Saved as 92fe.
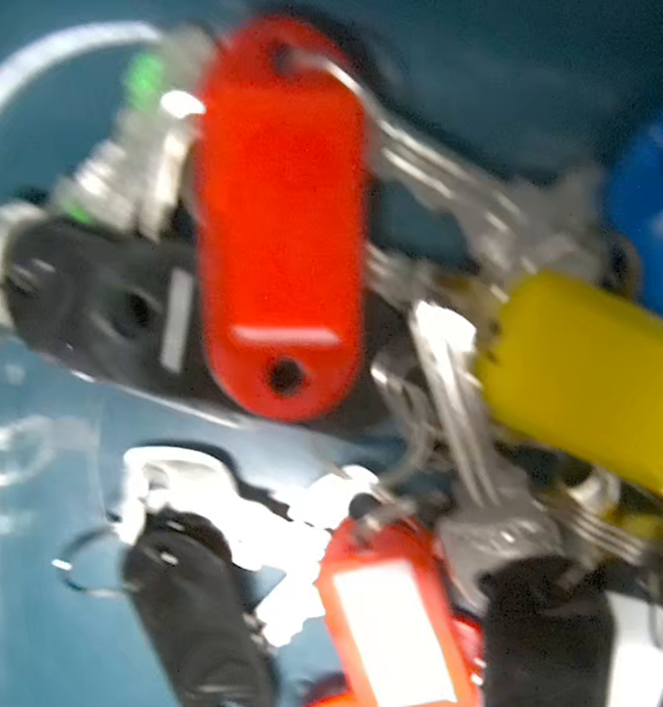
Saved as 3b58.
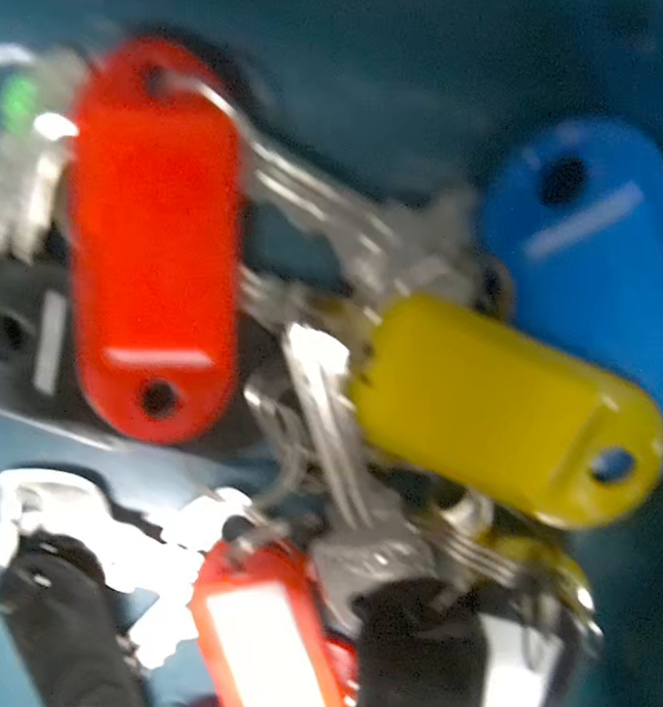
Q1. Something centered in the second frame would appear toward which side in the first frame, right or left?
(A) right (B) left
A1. A

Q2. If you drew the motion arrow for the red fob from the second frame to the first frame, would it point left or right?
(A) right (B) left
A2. A

